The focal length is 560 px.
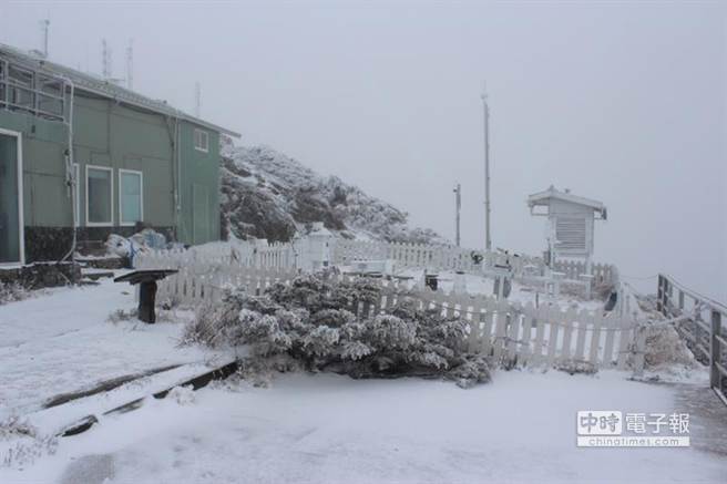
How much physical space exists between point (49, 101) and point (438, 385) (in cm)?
1155

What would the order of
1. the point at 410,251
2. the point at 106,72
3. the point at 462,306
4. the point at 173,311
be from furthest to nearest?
the point at 106,72
the point at 410,251
the point at 173,311
the point at 462,306

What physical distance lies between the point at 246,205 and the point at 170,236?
683 centimetres

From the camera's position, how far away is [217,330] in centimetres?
647

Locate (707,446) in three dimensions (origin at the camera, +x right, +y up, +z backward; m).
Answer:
(2.72, -1.62, -4.39)

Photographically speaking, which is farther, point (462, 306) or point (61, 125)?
point (61, 125)

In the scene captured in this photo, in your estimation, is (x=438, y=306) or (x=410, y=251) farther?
(x=410, y=251)

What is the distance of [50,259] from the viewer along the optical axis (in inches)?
437

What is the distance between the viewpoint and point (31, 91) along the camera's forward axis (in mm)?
10727

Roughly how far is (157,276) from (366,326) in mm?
3246

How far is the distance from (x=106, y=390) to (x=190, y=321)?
2.14 m

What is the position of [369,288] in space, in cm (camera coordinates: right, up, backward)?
(8, -58, -694)

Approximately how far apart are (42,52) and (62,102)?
5192 mm

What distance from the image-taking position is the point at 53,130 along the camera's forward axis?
36.6 feet

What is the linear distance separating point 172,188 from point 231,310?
37.8ft

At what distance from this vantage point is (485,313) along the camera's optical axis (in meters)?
6.87

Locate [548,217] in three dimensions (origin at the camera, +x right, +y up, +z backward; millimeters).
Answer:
(4527, 598, -13648)

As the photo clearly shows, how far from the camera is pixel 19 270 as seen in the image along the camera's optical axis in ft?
32.8

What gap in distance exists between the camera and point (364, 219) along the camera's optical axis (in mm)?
31922

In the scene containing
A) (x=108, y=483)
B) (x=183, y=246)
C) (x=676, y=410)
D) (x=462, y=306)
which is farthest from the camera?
(x=183, y=246)

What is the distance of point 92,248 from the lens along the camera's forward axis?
13742 millimetres

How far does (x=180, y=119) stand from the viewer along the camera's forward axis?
17.0 m

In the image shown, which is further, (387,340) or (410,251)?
(410,251)
